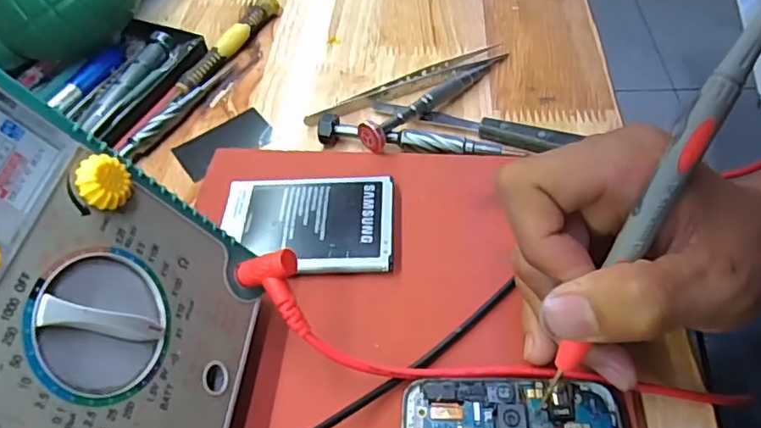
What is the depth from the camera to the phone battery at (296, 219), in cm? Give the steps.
Opposite edges: (221, 226), (394, 220)
True size across the view ≈ 8.0 cm
Size in the image = √((394 − 221)² + (226 − 220)²) = 173 px
Focal length ≈ 580 px
Distance from the camera = focal length × true size / size in the image = 580 × 8.0 / 173 = 26.8 cm
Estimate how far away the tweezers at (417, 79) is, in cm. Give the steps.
Opposite edges: (304, 122), (503, 48)
True size across the view ≈ 12.5 cm
Size in the image = √((503 − 304)² + (122 − 48)²) = 212 px
Distance from the camera = focal length × true size / size in the image = 580 × 12.5 / 212 = 34.2 cm
